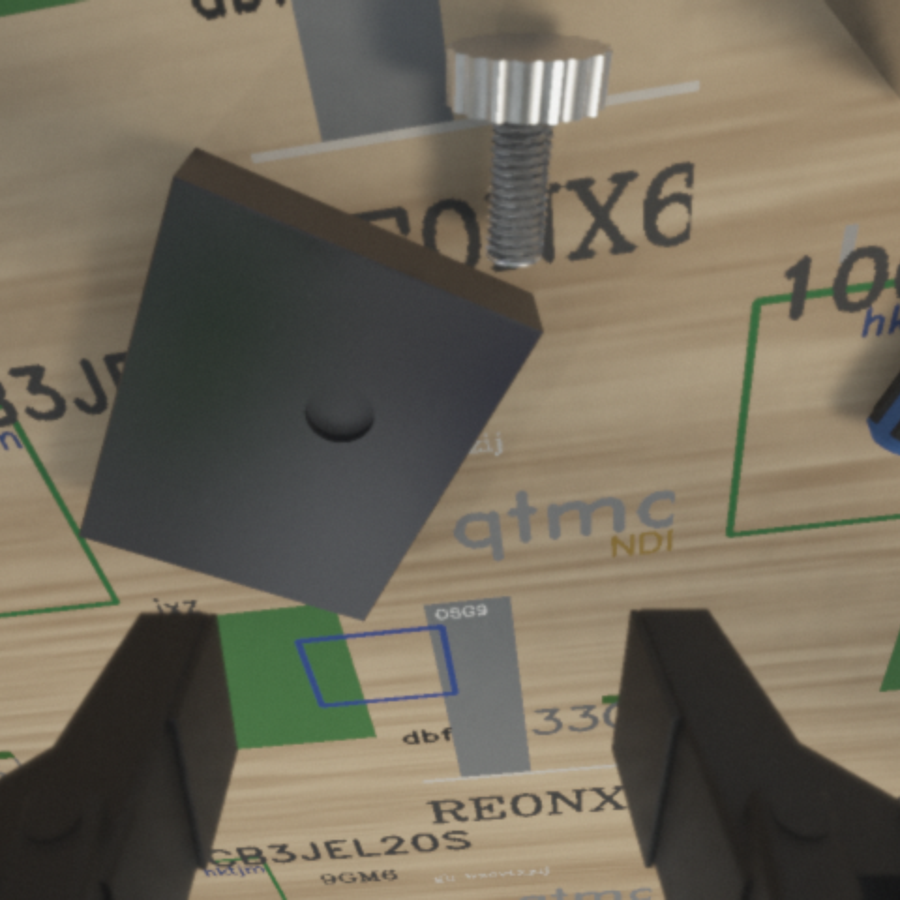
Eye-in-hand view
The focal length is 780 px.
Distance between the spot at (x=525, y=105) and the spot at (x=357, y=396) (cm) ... 7.3 centimetres
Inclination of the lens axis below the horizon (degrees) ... 53°
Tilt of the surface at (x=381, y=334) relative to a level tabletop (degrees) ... 0°
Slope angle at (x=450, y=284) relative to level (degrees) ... 89°
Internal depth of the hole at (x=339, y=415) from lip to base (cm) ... 0.3 centimetres
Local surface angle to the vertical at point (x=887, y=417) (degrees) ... 22°
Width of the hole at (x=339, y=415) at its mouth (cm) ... 1.6 centimetres
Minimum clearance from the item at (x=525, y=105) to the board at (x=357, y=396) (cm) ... 0.9 centimetres
